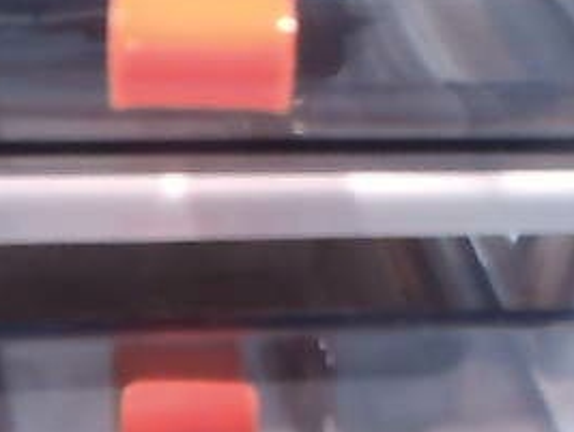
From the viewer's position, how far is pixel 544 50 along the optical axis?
112mm

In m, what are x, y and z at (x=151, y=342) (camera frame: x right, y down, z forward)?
(-0.016, 0.015, 0.116)

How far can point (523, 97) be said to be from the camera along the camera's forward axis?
11.4 centimetres

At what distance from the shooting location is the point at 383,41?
0.107 m

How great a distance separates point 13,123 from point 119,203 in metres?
0.014

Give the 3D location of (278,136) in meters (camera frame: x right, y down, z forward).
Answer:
(-0.001, -0.009, 0.108)

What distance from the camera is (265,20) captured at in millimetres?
86

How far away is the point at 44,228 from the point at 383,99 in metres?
0.040

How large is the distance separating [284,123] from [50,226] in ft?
0.091

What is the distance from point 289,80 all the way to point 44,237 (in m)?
0.032

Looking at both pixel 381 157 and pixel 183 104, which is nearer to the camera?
pixel 183 104

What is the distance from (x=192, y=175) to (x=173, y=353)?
2.4 cm

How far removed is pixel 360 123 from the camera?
0.111 m

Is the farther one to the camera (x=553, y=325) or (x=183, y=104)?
(x=553, y=325)

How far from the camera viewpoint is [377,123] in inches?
4.38

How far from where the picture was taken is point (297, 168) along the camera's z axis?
0.358 feet

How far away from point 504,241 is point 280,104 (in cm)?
4.7

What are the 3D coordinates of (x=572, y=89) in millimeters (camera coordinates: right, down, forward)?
(33, -15, 115)

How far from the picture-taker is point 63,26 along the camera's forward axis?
0.098 metres

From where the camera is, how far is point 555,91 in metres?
0.114
